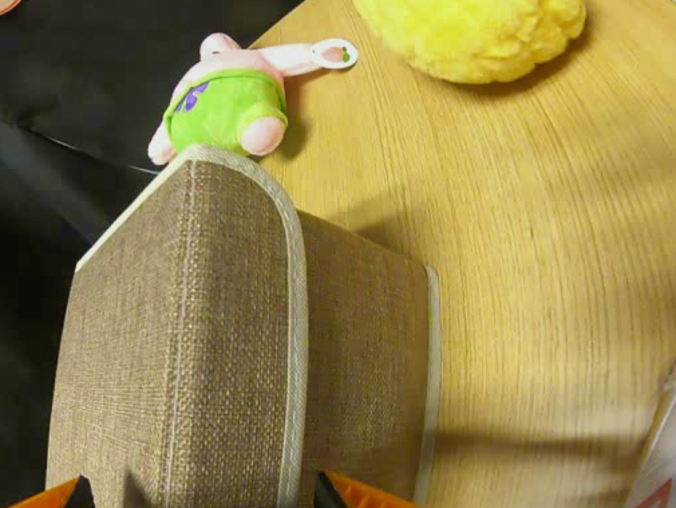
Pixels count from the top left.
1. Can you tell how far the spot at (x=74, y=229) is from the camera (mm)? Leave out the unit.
926
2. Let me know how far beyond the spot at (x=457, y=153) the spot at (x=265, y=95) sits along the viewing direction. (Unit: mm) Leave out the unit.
104
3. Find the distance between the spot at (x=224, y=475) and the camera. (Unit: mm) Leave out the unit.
113
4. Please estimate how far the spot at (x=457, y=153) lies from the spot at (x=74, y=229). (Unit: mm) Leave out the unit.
946
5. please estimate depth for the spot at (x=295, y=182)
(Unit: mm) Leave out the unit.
445
